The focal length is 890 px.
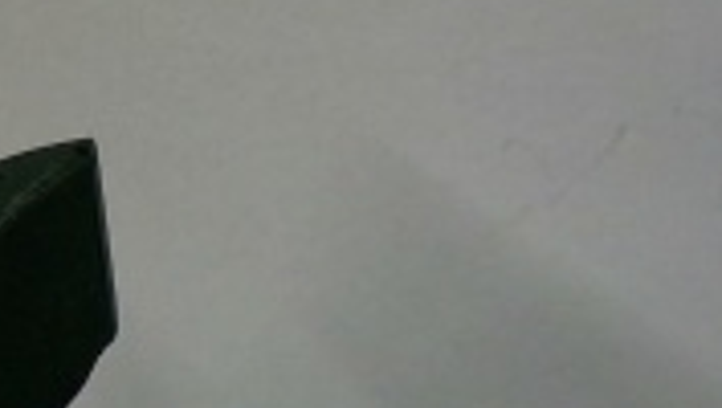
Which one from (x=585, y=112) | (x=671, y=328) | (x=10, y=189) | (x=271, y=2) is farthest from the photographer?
(x=271, y=2)

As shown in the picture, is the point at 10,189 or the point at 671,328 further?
the point at 671,328

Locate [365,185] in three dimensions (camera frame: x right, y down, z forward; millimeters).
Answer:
(1, -3, 142)

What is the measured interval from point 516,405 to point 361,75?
0.211 ft

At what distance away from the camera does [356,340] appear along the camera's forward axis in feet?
0.425

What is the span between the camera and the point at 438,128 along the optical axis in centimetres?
14.4

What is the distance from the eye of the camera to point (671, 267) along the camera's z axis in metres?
0.120

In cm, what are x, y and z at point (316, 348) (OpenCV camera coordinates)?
(-0.6, 2.0, 13.1)

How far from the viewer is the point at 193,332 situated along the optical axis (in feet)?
0.454

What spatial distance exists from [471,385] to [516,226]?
2.4cm

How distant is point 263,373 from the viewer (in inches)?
5.17

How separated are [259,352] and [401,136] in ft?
0.132

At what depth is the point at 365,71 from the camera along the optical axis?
0.506 ft

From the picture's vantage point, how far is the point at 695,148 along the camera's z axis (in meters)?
0.127

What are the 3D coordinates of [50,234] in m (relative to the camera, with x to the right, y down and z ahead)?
(-0.028, 0.002, 0.084)

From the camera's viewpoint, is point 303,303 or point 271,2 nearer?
point 303,303

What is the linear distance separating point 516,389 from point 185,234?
60 millimetres

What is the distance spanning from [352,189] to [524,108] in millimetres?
30

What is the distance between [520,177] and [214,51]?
0.067 m

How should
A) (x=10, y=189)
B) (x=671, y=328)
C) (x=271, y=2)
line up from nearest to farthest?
1. (x=10, y=189)
2. (x=671, y=328)
3. (x=271, y=2)

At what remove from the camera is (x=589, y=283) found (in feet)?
0.401

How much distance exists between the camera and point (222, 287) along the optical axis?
0.141m
